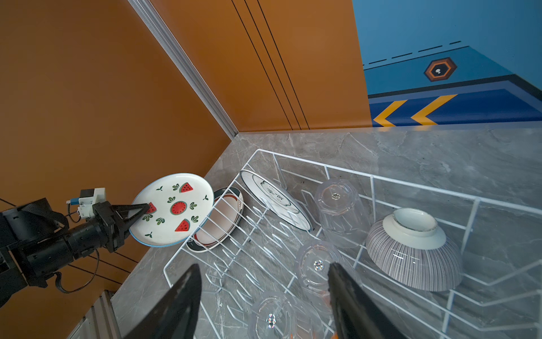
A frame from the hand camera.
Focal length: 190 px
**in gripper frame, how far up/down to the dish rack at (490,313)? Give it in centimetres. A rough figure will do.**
down: 17 cm

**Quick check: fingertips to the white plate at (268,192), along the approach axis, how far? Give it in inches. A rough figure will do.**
11 in

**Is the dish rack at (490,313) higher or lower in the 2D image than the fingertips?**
lower

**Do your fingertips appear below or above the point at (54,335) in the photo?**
above

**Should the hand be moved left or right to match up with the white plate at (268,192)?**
right

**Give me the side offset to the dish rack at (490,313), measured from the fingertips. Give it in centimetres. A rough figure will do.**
right: 28 cm

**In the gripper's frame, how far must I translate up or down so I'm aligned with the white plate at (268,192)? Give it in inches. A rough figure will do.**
down: 6 in

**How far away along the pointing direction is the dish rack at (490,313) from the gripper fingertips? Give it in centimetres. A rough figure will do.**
7 cm

